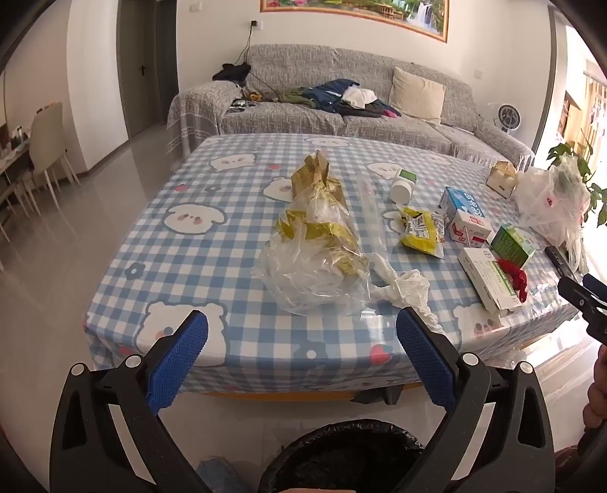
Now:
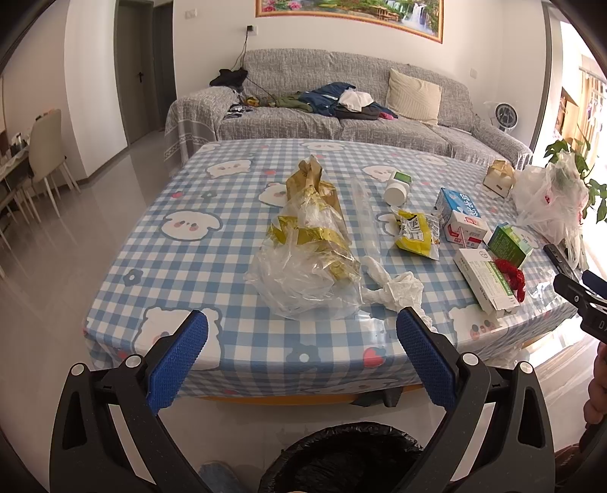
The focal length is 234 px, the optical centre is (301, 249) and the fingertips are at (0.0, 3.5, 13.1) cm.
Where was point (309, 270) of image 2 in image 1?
[318, 265]
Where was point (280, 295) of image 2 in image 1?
[289, 290]
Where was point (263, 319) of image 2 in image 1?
[269, 315]
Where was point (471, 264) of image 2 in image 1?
[476, 263]
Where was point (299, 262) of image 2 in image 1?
[308, 257]
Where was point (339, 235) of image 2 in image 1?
[348, 231]
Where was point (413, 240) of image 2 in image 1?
[419, 238]
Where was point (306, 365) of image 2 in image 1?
[313, 361]
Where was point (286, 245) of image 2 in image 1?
[295, 240]
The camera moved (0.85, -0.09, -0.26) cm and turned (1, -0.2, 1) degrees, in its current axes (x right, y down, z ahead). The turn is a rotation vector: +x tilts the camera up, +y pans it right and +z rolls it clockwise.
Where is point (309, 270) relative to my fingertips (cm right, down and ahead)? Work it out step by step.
Match in image 1: (318, 265)
Lens distortion: small
Corrected for the turn = (318, 265) rotated by (-1, 0.2, -1) degrees = (319, 269)
Shift in x = 319 - 309 = 10 px
Pixels from centre = 319 - 301 = 18 px
Depth = (focal length * move right - pixels from centre * move ahead) / shift = (234 * 0.85 - 18 * (-0.26)) / 10 = (198.9 - (-4.68)) / 10 = 203.58 / 10 = 20.4 cm
Right of the camera = (x - centre x) * depth / focal length = (309 - 301) * 20.4 / 234 = 0.7 cm
Down from the camera = (y - centre y) * depth / focal length = (270 - 249) * 20.4 / 234 = 1.8 cm
Offset = (right, down, depth) - fingertips = (0.7, 1.8, 20.4) - (0.0, 3.5, 13.1) = (0.7, -1.7, 7.3) cm
Is that point where the fingertips would close? no
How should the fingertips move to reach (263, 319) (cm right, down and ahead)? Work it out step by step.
Match in image 1: (269, 315)
Lens distortion: small
Corrected for the turn = (269, 315) rotated by (-1, 0.2, -1) degrees = (271, 320)
Shift in x = 271 - 263 = 8 px, too small to triangulate
Depth by eye ~ 21.8 cm
Right of the camera ~ -3.7 cm
Down from the camera ~ 6.9 cm
Offset = (right, down, depth) - fingertips = (-3.7, 6.9, 21.8) - (0.0, 3.5, 13.1) = (-3.7, 3.4, 8.7) cm
Is that point where the fingertips would close? no
